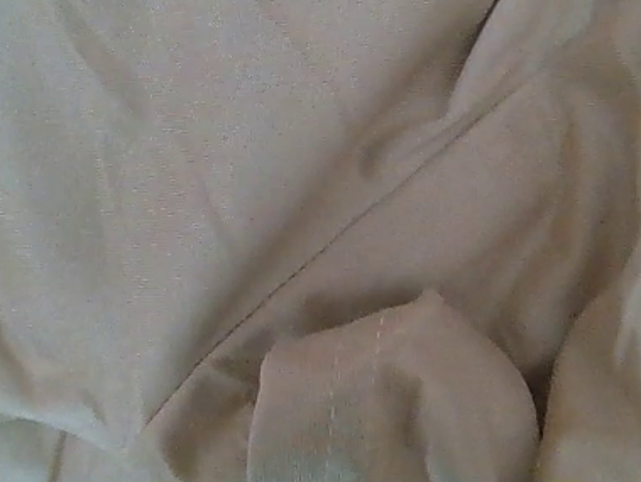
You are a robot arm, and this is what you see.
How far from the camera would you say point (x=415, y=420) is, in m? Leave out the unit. 0.103
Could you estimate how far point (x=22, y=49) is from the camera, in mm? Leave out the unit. 130
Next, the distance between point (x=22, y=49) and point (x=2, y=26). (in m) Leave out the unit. 0.005
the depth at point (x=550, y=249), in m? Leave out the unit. 0.132
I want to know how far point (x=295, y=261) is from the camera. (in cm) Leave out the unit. 13.6
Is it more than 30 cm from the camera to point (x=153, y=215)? no
